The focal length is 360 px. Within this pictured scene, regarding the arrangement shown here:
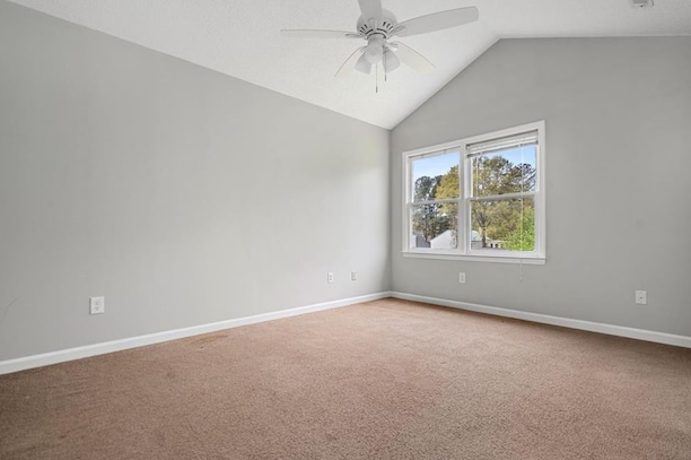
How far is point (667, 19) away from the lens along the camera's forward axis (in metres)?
2.75

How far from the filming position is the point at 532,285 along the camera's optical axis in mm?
3777

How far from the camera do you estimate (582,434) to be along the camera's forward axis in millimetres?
1646

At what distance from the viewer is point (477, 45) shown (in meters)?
3.95

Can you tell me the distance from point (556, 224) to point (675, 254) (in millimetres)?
922

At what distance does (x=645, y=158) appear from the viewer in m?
3.08

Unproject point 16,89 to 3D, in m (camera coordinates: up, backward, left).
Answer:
(0.96, -2.43, 2.27)

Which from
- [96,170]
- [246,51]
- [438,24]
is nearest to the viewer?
[438,24]

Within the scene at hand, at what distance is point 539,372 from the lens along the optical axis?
2.38 metres

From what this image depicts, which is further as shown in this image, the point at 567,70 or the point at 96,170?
the point at 567,70

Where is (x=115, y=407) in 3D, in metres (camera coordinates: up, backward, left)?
(-0.95, -1.90, 1.23)

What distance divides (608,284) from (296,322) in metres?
2.98

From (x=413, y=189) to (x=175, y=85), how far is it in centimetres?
321

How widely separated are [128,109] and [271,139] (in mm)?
1369

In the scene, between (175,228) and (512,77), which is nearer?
(175,228)

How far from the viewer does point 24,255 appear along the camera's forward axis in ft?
8.02

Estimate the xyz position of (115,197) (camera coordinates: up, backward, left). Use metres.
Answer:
(0.26, -2.83, 1.84)

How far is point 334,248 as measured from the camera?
176 inches

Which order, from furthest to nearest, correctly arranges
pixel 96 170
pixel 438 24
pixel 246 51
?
pixel 246 51
pixel 96 170
pixel 438 24

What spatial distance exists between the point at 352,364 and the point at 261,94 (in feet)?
9.37

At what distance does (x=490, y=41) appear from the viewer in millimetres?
3963

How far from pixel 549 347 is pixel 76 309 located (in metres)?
3.69

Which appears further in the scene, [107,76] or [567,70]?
[567,70]
